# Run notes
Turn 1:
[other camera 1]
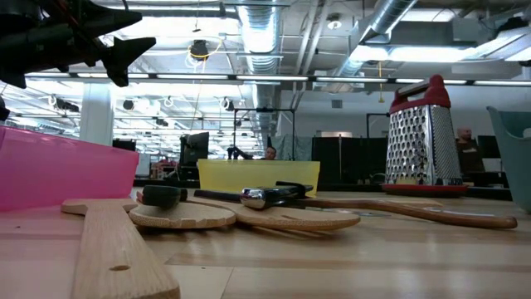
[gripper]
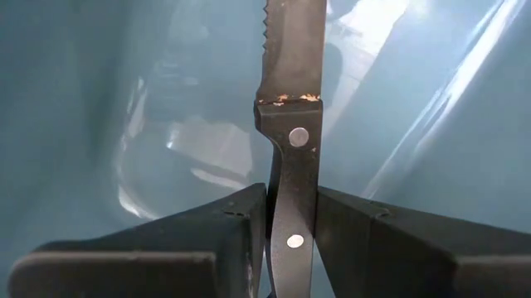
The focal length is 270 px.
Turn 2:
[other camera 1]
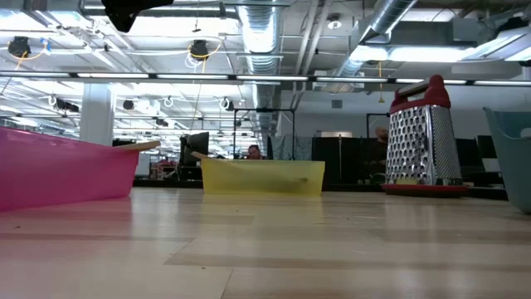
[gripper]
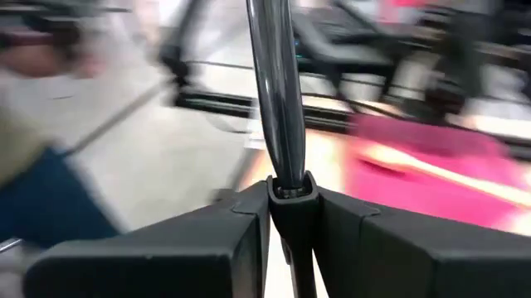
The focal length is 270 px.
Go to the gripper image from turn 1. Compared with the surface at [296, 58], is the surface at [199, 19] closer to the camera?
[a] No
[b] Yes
[a]
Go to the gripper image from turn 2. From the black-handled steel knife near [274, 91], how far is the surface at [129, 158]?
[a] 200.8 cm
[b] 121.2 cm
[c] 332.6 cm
[a]
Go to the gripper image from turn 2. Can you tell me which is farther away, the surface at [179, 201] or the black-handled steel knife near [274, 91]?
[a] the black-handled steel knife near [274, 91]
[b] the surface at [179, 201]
[b]
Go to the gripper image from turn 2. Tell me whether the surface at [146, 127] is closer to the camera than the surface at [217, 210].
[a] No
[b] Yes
[a]
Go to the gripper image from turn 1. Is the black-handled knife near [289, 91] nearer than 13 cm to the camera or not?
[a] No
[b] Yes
[b]
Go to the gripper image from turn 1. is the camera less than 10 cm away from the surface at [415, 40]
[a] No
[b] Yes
[a]
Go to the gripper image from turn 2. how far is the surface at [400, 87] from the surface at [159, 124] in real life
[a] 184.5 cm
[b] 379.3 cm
[a]
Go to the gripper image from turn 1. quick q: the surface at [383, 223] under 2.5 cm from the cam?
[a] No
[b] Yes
[a]
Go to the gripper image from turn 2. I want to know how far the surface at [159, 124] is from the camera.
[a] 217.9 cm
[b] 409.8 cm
[a]
